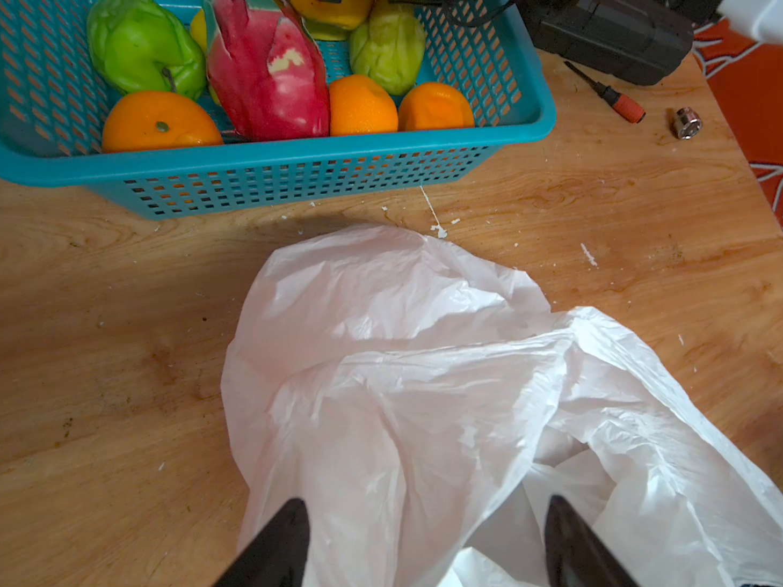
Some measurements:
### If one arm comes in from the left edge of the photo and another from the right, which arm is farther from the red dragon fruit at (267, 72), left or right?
right

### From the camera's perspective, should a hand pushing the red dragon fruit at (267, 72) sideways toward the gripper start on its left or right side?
left

